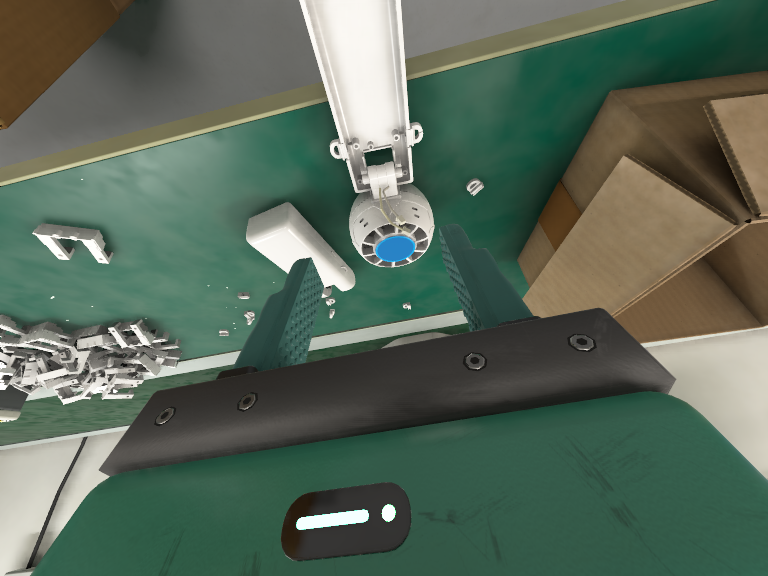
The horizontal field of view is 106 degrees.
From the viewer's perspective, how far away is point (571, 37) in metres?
0.165

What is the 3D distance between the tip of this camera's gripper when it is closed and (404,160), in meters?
0.091

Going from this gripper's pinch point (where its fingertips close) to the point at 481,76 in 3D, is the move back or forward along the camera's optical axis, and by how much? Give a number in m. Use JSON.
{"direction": "forward", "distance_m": 0.025}

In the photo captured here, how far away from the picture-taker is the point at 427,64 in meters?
0.174

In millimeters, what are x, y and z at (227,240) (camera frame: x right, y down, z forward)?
(-147, -45, 271)

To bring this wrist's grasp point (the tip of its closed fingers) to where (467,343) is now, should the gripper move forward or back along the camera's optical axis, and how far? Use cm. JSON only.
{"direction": "back", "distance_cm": 8.9}

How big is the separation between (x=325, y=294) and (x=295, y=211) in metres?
0.105

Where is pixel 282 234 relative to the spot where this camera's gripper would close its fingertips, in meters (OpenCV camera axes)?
(-0.078, -0.027, 0.079)

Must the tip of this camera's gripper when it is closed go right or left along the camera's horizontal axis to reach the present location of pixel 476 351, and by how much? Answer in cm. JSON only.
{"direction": "right", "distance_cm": 2.3}

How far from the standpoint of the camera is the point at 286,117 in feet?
0.604

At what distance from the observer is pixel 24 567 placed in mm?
834

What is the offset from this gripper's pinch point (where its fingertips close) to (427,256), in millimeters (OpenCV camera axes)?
(53, -20, 176)

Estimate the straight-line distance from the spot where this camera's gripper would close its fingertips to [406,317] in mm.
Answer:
317

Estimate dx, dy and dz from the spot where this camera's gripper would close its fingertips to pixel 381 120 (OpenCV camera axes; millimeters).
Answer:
(2, -88, 25)

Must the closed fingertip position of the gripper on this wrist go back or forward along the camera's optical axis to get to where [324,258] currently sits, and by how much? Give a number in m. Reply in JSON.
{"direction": "forward", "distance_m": 0.118}

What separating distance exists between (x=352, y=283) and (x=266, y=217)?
11.4cm

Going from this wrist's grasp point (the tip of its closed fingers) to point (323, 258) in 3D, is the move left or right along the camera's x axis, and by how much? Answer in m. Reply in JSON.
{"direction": "left", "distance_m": 0.053}

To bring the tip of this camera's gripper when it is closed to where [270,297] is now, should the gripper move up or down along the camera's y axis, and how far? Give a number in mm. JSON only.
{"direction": "down", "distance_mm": 20}

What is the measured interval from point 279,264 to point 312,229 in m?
0.044

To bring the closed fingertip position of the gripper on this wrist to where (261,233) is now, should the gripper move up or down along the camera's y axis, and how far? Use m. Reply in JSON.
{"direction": "up", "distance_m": 0.028}
